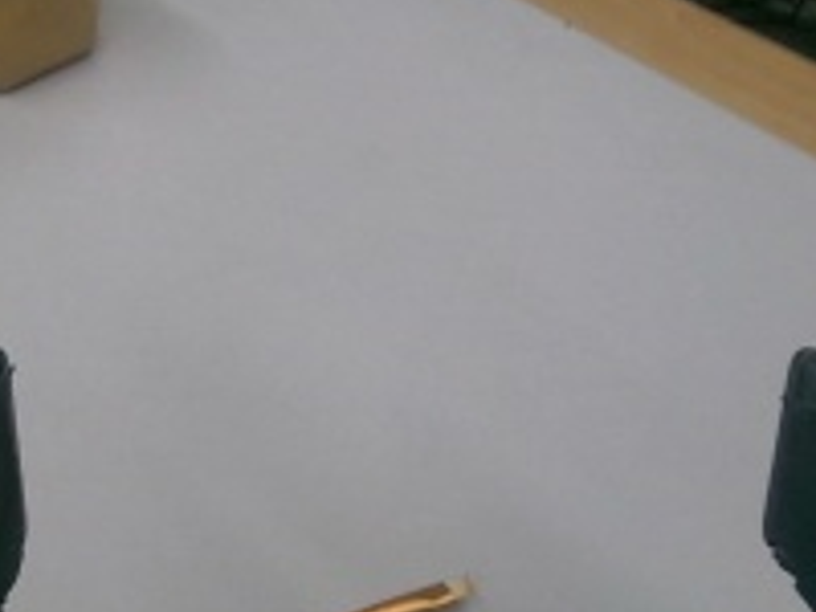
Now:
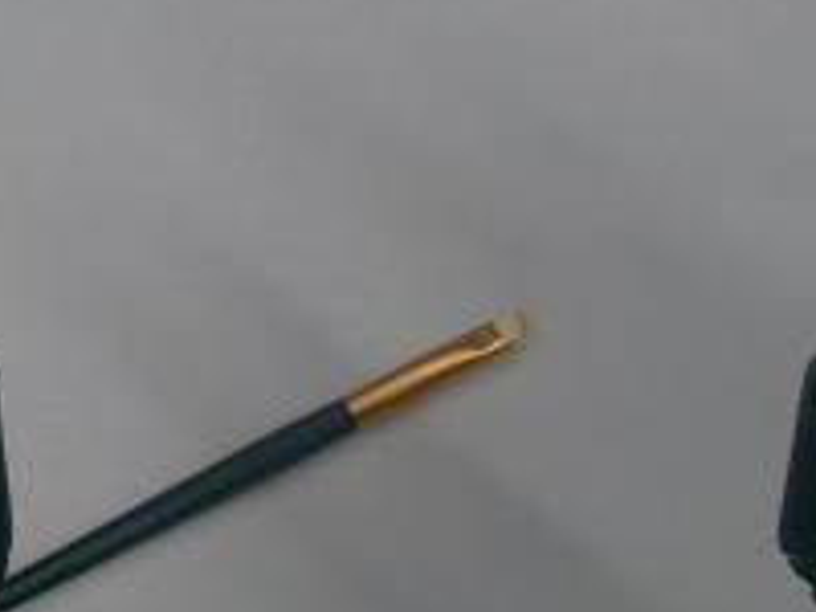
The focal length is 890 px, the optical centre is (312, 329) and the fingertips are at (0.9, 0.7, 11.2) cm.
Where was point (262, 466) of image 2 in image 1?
out of view
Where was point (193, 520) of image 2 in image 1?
out of view
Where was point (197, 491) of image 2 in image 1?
out of view
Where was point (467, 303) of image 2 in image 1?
[422, 565]
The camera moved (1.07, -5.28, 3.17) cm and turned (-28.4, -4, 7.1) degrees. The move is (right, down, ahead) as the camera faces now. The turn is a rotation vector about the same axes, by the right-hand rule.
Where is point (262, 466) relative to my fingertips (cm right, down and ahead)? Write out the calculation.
In image 1: out of view, so can't triangulate
Depth by eye ≈ 18.4 cm
Right of the camera = (x - centre x) * depth / focal length = (262 - 312) * 18.4 / 890 = -1.0 cm
Down from the camera = (y - centre y) * depth / focal length = (466 - 329) * 18.4 / 890 = 2.8 cm
From the fingertips = (right, down, depth) - fingertips = (-1.0, 2.8, 18.4) - (0.9, 0.7, 11.2) = (-1.9, 2.1, 7.2) cm
Would the fingertips close on that exact spot? no
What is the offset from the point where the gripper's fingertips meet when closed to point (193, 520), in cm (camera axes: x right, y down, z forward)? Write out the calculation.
In image 1: out of view, so can't triangulate
Depth by eye ≈ 18.6 cm
Right of the camera = (x - centre x) * depth / focal length = (193 - 312) * 18.6 / 890 = -2.5 cm
Down from the camera = (y - centre y) * depth / focal length = (520 - 329) * 18.6 / 890 = 4.0 cm
From the fingertips = (right, down, depth) - fingertips = (-2.5, 4.0, 18.6) - (0.9, 0.7, 11.2) = (-3.4, 3.3, 7.4) cm
Would the fingertips close on that exact spot? no
